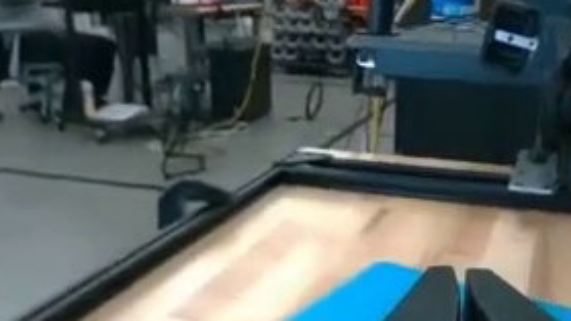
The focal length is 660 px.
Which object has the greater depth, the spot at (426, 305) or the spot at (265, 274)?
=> The farther one is the spot at (265, 274).
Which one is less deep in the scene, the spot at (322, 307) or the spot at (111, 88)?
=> The spot at (322, 307), I think.
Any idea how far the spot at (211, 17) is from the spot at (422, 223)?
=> ~223 cm
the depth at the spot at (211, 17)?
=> Roughly 267 cm from the viewpoint.
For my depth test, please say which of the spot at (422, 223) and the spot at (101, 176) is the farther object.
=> Probably the spot at (101, 176).
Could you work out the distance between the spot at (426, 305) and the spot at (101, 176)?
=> The distance is about 275 cm.
